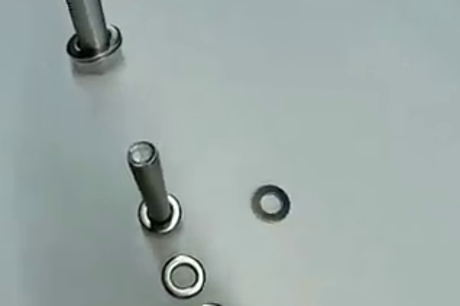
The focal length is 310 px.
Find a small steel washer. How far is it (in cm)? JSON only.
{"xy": [181, 261], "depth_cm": 13.6}
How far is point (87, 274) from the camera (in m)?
0.132
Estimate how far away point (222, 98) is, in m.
0.174
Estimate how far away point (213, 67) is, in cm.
18.5
